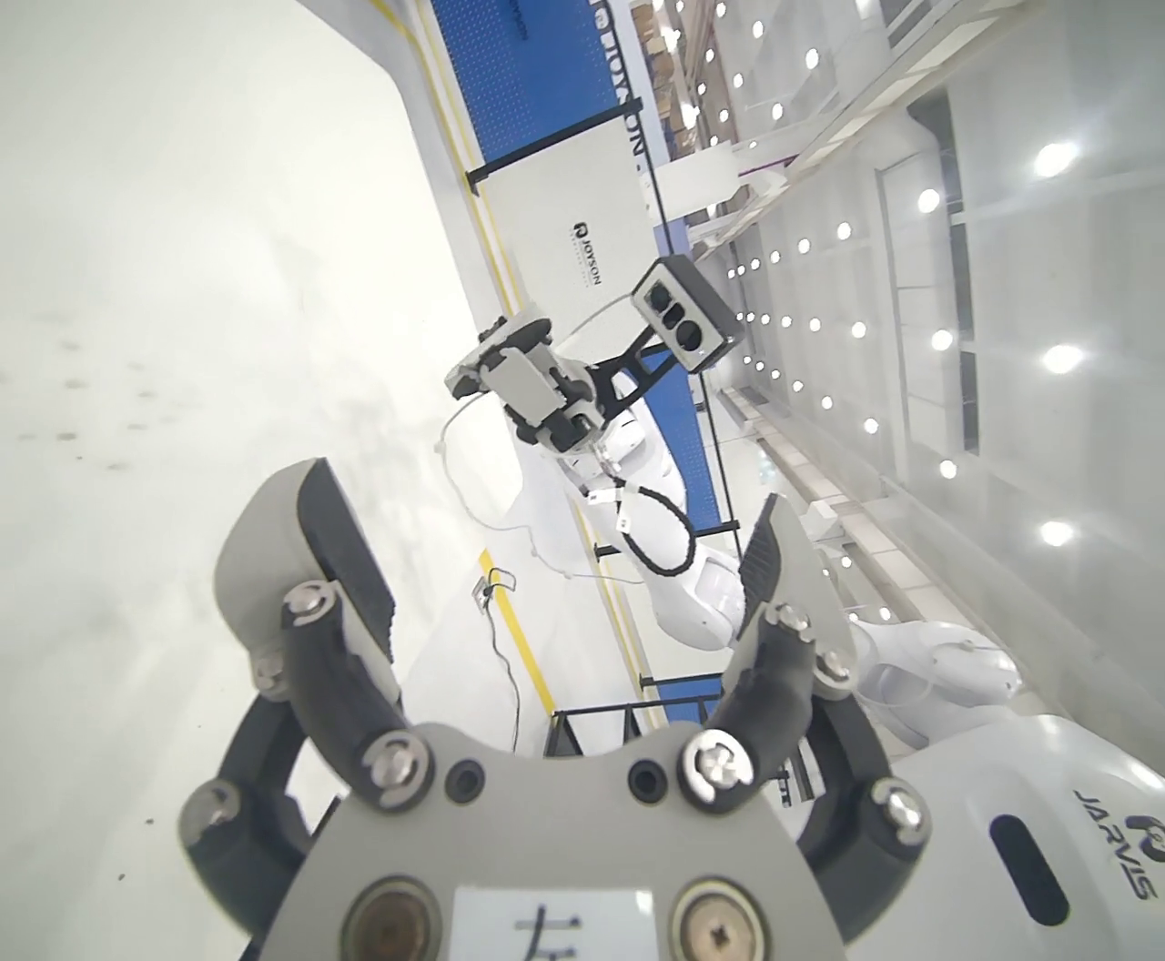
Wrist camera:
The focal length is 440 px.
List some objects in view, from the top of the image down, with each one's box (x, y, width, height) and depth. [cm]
1. blue barrier panel: [433, 0, 185, 162], 240.8 cm
2. white barrier panel: [481, 120, 177, 241], 268.3 cm
3. blue barrier panel: [643, 349, 79, 181], 304.5 cm

